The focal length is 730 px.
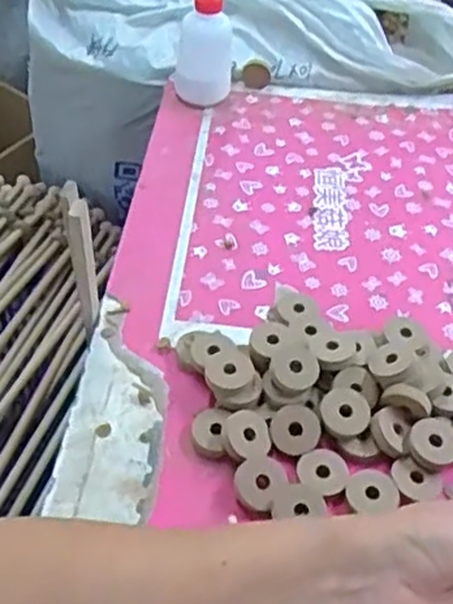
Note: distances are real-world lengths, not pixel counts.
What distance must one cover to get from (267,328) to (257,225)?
146 mm

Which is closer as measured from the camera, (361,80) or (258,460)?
(258,460)

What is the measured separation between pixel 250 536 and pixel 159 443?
0.159 m

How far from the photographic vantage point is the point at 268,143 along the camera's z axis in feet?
2.531

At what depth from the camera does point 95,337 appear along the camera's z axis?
0.582 m

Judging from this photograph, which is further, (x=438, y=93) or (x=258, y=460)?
(x=438, y=93)

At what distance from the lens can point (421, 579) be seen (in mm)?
374

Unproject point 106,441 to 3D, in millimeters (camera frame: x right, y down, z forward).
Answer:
(-84, 97, 519)

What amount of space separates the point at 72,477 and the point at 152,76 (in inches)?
20.18

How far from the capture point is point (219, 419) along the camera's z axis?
522 millimetres

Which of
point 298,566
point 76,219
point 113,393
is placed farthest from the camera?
point 113,393

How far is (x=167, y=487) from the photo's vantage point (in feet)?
1.624

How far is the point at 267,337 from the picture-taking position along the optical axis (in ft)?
1.835

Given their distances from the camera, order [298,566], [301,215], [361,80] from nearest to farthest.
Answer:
[298,566], [301,215], [361,80]

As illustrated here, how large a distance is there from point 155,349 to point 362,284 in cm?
19.1

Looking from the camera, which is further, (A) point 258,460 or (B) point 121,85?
(B) point 121,85

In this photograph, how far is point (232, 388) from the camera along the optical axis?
525mm

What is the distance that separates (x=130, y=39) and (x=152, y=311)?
0.406 m

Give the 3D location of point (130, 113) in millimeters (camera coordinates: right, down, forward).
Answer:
(-120, -237, 910)

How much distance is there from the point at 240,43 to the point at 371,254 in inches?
12.55

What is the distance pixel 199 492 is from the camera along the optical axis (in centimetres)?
49.3

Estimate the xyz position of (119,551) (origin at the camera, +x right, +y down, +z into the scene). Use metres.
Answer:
(-0.050, 0.117, 0.351)

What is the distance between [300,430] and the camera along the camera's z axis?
1.695 feet
